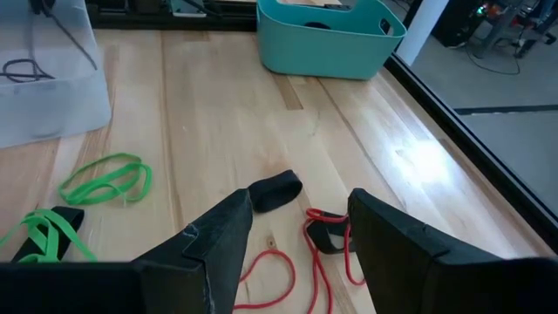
Between the point at (x=251, y=278) and the point at (x=126, y=27), how much farther out is the latter in metres? Round it.

around 0.20 meters

Between the point at (x=226, y=231) and the point at (x=186, y=211), how much farther out is the latter in metres? Round it.

around 0.17 meters

Between the point at (x=469, y=133) and the point at (x=465, y=81), how much farther out is the latter in metres? Round it.

around 1.89 meters

Is the point at (x=289, y=201) less than 0.2 meters out from the lens?

no

